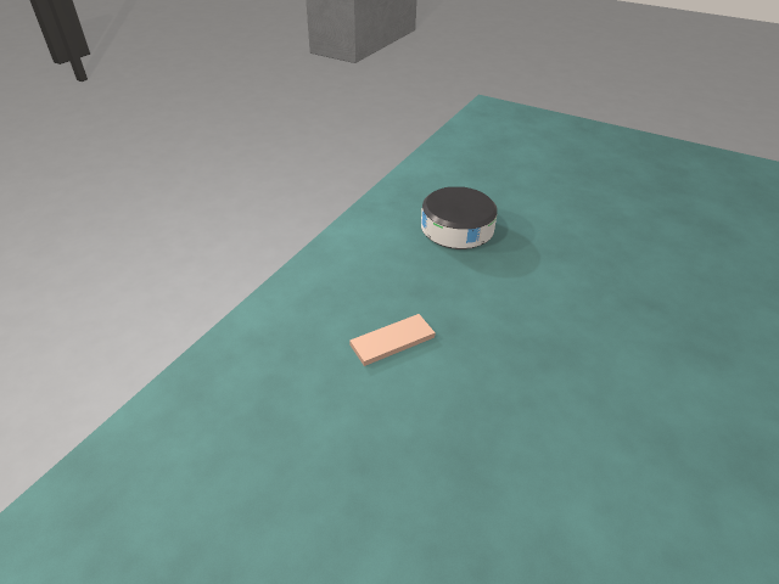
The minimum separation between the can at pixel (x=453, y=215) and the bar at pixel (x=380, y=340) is 0.12 m.
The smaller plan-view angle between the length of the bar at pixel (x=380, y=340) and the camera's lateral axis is 29°.
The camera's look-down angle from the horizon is 42°.
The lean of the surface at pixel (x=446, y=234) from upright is 0°.
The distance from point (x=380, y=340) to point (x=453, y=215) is 0.18 m.
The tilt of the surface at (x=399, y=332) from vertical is 90°.
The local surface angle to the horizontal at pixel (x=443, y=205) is 0°.
